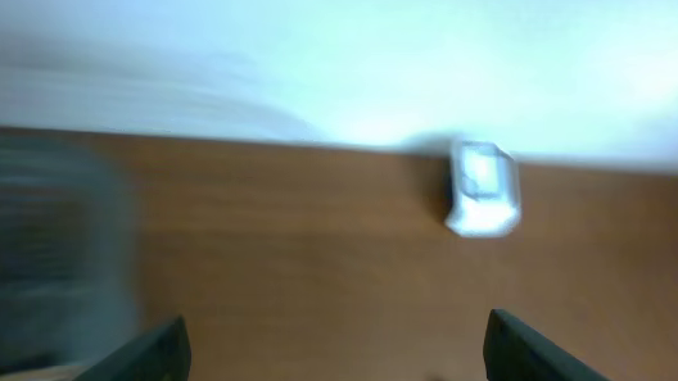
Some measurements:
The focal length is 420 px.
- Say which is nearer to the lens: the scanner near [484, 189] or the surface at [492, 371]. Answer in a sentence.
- Of the surface at [492, 371] and the scanner near [484, 189], the one nearer the lens is the surface at [492, 371].
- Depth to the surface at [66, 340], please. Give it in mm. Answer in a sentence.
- Seen from the camera, the surface at [66, 340] lies at a depth of 483 millimetres.
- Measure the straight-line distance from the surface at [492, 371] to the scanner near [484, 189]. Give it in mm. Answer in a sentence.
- The direct distance between the surface at [492, 371] and the scanner near [484, 189] works out to 564 millimetres.
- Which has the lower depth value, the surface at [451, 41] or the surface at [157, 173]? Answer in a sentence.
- Out of the surface at [451, 41] and the surface at [157, 173], closest to the camera is the surface at [451, 41].
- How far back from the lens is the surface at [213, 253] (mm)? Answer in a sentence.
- The camera is separated from the surface at [213, 253] by 571 millimetres.
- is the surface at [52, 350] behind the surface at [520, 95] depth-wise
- No
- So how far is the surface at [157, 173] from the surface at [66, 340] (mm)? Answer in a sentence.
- The segment joining the surface at [157, 173] and the surface at [66, 340] has a length of 242 millimetres.
